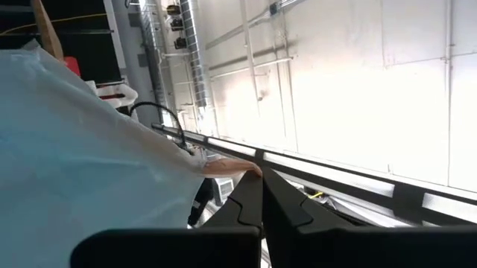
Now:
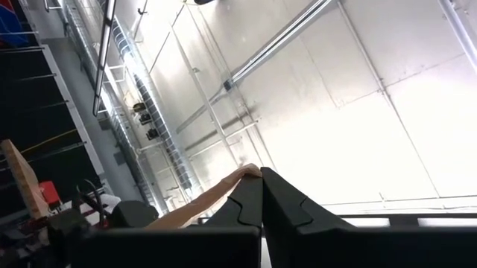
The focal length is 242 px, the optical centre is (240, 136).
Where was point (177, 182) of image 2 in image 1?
[193, 98]
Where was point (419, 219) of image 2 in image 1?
[425, 195]
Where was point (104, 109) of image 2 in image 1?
[137, 3]
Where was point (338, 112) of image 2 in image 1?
[384, 72]
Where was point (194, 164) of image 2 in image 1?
[214, 85]
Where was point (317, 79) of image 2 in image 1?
[376, 27]
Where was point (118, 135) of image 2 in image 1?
[145, 35]
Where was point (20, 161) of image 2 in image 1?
[48, 25]
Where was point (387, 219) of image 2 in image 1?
[392, 186]
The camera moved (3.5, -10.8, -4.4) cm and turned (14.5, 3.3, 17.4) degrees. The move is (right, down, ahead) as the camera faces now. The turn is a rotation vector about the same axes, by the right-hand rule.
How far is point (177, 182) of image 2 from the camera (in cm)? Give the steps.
Same point in image 1: (193, 98)
Lens distortion: small
Corrected for the turn = (193, 98) rotated by (-14.5, -3.3, -17.4) degrees = (178, 177)
Parallax in y = 177 - 182 = -5 px, too small to triangulate
Depth by eye: about 468.1 cm
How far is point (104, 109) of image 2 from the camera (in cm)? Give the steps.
Same point in image 1: (137, 3)
Lens distortion: small
Corrected for the turn = (137, 3) rotated by (-14.5, -3.3, -17.4) degrees = (105, 106)
Parallax in y = 106 - 109 = -3 px, too small to triangulate
Depth by eye: about 523.1 cm
